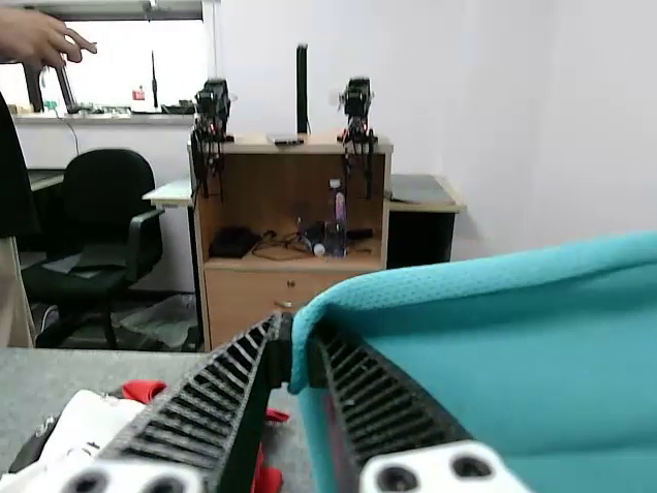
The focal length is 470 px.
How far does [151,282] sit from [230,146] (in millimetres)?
1135

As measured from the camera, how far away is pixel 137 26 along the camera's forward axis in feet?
6.63

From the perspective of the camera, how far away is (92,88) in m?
2.13

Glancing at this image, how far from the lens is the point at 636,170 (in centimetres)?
117.6

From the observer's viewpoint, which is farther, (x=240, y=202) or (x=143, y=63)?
(x=143, y=63)

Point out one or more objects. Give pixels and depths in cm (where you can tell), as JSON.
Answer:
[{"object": "wooden cabinet", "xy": [292, 237], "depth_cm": 167.7}, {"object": "white shirt", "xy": [80, 428]}, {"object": "black office chair", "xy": [101, 225], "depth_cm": 199.7}]

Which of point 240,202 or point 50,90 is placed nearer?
point 240,202

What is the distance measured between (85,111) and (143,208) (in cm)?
58.8

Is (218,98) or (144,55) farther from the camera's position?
(144,55)

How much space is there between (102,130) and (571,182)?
1883mm

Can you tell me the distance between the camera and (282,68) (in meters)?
1.93

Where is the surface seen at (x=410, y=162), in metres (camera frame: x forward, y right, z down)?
(1.996, 0.347, -0.354)

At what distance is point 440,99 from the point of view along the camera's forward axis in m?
1.90

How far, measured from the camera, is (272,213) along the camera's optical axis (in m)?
1.65

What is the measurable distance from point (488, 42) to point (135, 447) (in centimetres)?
195.6

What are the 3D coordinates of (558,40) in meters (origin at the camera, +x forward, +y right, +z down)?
(1.522, 0.734, -0.657)

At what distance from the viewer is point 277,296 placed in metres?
1.46

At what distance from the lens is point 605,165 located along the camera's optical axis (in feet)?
4.28
